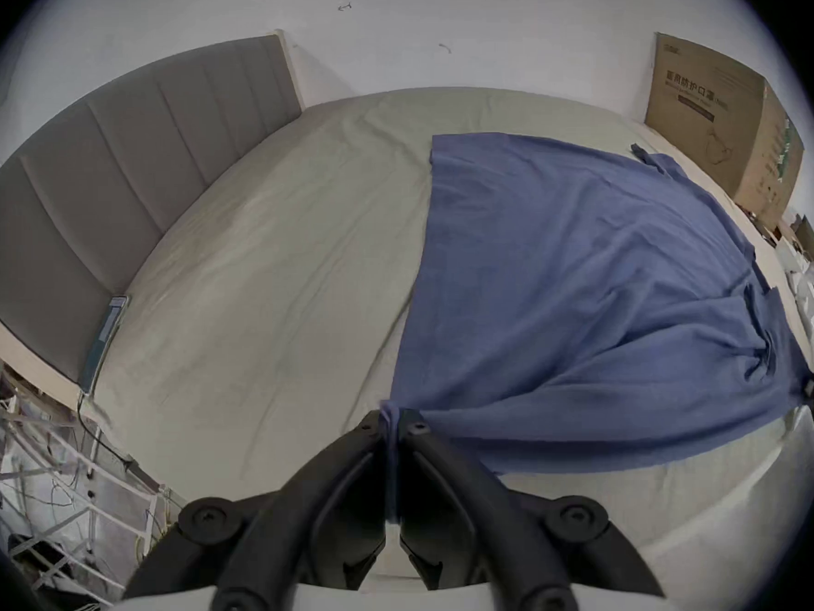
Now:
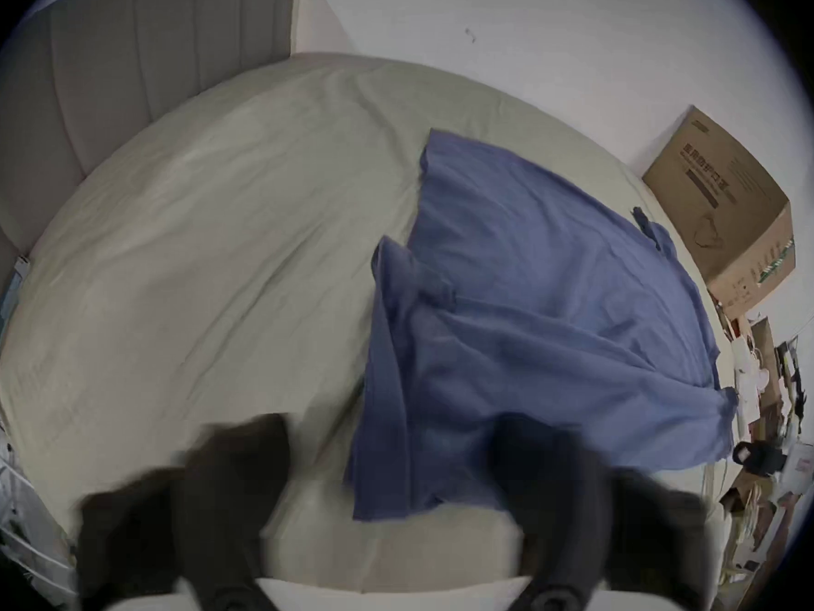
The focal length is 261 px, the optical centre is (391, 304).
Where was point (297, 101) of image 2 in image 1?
[326, 145]
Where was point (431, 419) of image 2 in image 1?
[467, 305]
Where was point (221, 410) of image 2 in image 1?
[320, 325]
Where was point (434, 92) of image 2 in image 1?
[431, 107]
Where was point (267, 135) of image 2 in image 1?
[313, 172]
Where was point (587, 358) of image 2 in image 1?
[589, 252]
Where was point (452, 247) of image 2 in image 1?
[462, 205]
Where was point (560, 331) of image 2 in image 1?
[560, 239]
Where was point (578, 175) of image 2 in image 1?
[570, 135]
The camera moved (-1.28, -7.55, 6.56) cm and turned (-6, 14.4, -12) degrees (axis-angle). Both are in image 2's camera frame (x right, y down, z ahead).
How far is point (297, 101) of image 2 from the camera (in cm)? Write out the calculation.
In image 1: (326, 145)
Lens distortion: too large to triangulate
Depth ≈ 29.5 cm
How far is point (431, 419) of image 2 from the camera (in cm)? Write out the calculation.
In image 1: (467, 305)
Lens distortion: small
With the camera's turn undone = (467, 305) rotated by (6, -14.4, 12) degrees = (401, 287)
Shift in y = 287 - 419 = -132 px
Pixels from centre = 287 - 304 = -17 px
Depth = (focal length * move down - pixels from centre * move ahead) / shift = (261 * (-7.55) - (-17) * 6.56) / (-132) = (-1970.55 - (-111.52)) / (-132) = -1859.03 / (-132) = 14.1 cm
